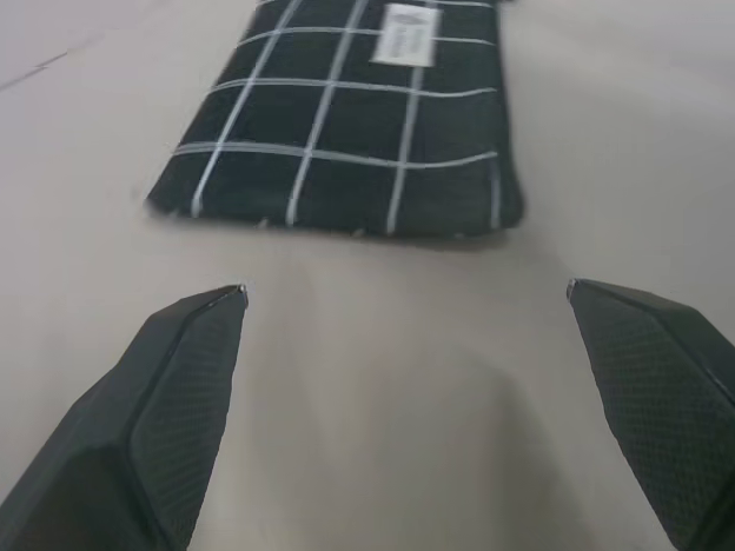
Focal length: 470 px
Q1. Which of these is closer to the viewer: pixel (269, 37) or the pouch near (358, 123)? Reply in plain English.
A1. I'd say the pouch near (358, 123).

Q2. whats closer to the camera pixel (243, 147) or pixel (593, 300)
Reply in plain English.
A2. I'd say pixel (593, 300).

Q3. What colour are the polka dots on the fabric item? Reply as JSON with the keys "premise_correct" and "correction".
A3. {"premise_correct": false, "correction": "The fabric has no polka dots; it has a grid of light lines."}

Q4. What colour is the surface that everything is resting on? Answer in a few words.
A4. Pale greyish white

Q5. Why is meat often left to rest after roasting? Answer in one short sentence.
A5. Resting helps the meat keep more of its juices when it is cut.

Q6. Pixel (325, 274) vs pixel (465, 93): is the first one nearer the camera? Reply YES or NO.
A6. YES.

Q7. What distance separates the pouch near (358, 123) from pixel (269, 37)? No need to be exact. Reply in plain English.
A7. Roughly 0.06 m in a straight line.

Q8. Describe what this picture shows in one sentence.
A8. A dark checked fabric item with a small label lies on a pale, smooth surface, with two dark gripper fingers reaching in from the lower corners.

